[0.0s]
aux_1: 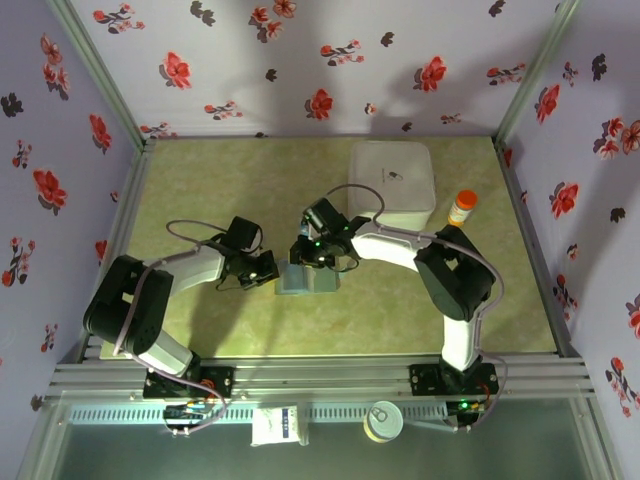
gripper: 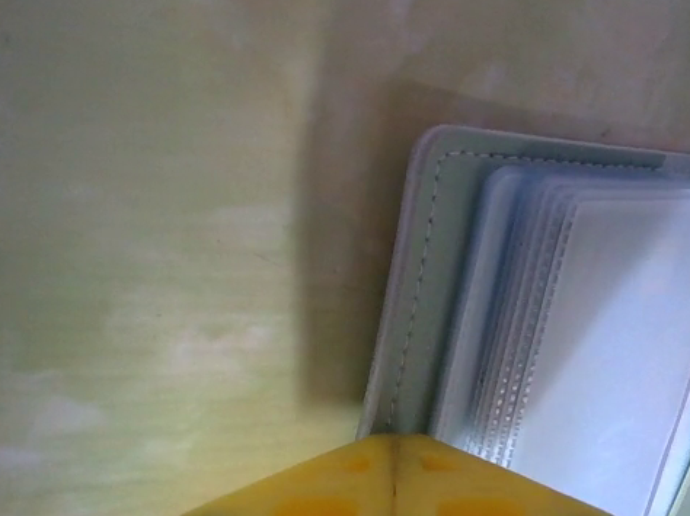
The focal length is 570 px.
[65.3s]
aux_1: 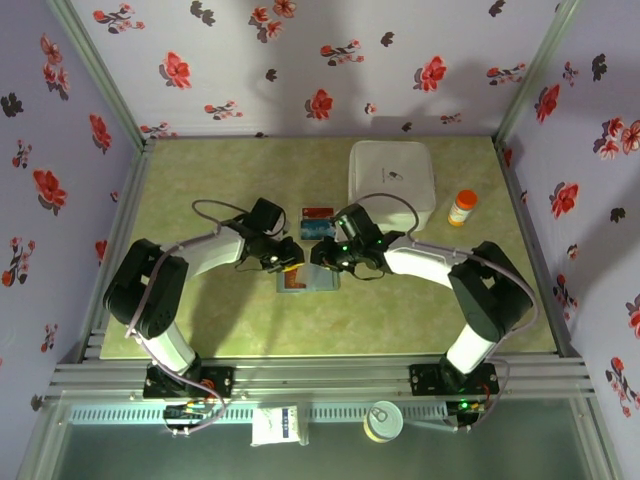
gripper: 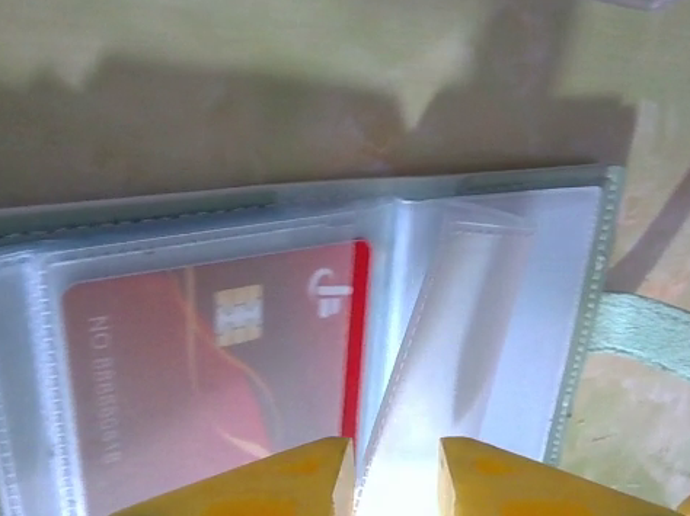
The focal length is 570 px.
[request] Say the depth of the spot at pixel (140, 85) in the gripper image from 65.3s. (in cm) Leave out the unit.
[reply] 9.2
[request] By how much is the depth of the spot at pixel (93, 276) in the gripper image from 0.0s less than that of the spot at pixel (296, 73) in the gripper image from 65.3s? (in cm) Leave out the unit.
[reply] 3.3
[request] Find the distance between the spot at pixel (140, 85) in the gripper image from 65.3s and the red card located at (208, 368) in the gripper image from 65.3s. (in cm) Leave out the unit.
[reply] 4.9
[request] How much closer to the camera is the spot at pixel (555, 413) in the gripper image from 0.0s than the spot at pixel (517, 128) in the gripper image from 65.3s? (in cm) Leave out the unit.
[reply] 3.7
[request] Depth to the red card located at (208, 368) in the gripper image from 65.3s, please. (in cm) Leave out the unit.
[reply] 10.3
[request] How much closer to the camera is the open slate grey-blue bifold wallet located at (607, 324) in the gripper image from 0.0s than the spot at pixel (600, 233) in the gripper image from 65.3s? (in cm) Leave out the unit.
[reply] 5.6
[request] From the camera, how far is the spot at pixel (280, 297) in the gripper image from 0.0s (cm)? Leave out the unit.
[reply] 8.2
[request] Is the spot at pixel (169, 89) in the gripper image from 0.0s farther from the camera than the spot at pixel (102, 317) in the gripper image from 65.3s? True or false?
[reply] false
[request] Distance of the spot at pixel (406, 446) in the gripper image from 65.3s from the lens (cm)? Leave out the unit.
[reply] 14.2
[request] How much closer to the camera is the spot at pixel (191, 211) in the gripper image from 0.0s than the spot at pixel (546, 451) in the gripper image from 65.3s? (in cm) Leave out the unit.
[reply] 10.3
